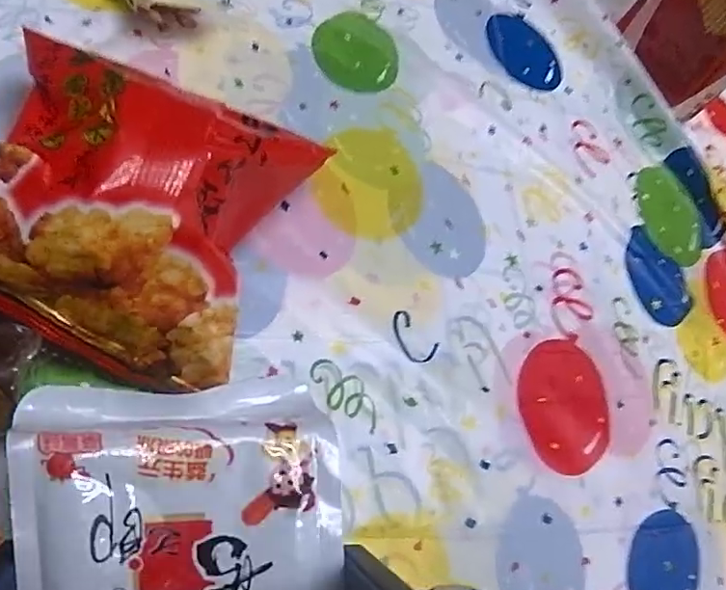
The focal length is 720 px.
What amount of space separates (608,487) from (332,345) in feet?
0.382

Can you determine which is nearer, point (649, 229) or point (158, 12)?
point (158, 12)

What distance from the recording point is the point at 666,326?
0.295m

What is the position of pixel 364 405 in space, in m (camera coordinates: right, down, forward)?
(0.001, 0.034, 0.224)

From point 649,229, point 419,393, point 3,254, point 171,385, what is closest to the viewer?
point 3,254

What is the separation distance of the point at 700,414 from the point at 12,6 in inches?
12.75

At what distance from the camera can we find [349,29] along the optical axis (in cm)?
29.5

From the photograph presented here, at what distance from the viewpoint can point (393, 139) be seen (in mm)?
276

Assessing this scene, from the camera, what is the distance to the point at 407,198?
26.5cm

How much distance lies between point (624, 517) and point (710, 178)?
0.180 meters

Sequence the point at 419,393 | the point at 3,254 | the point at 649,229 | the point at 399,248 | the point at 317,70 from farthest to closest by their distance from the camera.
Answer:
1. the point at 649,229
2. the point at 317,70
3. the point at 399,248
4. the point at 419,393
5. the point at 3,254

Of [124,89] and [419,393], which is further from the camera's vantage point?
[419,393]

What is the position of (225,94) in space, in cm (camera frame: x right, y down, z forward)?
(-4.8, -7.4, 25.5)

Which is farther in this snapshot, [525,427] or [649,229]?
[649,229]

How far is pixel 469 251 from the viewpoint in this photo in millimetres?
267

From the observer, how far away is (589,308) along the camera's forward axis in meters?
0.278

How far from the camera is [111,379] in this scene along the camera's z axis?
191 mm

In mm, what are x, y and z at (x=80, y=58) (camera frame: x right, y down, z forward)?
(-75, -69, 183)

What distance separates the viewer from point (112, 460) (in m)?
0.131

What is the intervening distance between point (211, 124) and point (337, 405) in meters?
0.092

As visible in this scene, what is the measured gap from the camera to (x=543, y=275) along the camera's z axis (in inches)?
10.89

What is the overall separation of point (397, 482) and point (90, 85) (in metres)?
0.147

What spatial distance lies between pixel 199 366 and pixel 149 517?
6.1 cm
